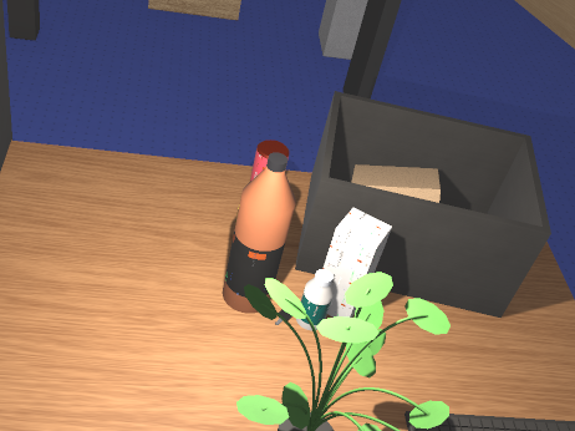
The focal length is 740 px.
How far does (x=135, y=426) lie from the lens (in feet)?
3.564

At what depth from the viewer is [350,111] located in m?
1.505

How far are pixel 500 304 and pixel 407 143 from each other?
375 millimetres

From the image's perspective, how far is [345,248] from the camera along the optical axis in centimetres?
123.4

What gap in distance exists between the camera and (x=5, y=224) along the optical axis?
4.411 feet

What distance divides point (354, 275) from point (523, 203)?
383 mm

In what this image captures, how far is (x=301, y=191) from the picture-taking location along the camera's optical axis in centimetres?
159.0

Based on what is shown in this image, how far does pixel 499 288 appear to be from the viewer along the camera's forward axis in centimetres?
136.9

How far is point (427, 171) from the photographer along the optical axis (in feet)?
4.975

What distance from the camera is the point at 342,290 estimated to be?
128.7cm

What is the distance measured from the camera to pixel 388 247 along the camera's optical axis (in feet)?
4.397

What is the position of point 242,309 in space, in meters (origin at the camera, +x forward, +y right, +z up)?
(1.293, -0.080, -0.166)

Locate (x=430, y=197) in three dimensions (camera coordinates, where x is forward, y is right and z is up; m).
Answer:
(1.419, 0.270, 0.034)

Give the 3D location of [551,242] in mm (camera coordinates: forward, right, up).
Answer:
(2715, 951, -98)
